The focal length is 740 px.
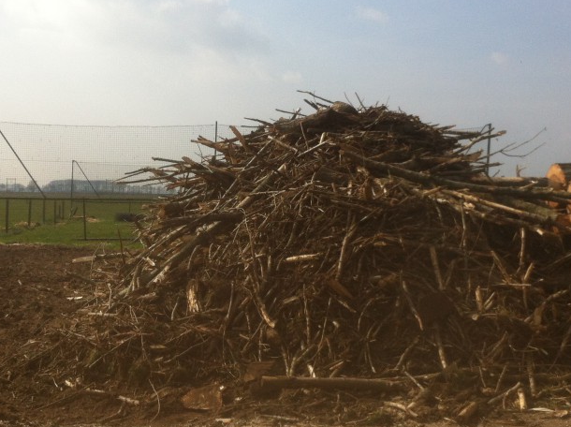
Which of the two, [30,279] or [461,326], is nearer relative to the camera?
[461,326]

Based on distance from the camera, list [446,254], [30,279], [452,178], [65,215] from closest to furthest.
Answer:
[446,254], [452,178], [30,279], [65,215]

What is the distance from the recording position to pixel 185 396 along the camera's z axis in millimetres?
6108

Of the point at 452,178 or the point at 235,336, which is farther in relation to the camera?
the point at 452,178

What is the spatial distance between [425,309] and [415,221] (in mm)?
1153

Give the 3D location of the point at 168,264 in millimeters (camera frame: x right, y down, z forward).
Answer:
(-1240, 541, 7817)

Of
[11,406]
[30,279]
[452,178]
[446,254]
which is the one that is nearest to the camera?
[11,406]

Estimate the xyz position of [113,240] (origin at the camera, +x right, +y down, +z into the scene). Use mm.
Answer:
(-4421, 690, 19082)

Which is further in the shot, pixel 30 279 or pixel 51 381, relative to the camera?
pixel 30 279

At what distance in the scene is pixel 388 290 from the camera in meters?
6.98

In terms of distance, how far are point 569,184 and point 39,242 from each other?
44.1 ft

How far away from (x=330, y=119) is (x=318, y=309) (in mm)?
3165

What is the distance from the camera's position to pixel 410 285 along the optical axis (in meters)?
7.03

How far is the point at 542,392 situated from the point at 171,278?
376 centimetres

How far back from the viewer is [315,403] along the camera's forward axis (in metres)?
5.92

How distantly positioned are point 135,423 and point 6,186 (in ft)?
53.1

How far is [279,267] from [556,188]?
13.7 feet

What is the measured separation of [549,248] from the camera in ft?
26.2

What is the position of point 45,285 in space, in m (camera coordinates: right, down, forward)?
(-3.70, 1.10, 11.42)

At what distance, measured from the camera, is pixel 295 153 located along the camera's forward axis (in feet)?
28.4

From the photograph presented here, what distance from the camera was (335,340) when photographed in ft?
22.0

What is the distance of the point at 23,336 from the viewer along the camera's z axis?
817 cm

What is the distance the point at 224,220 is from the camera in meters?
8.08
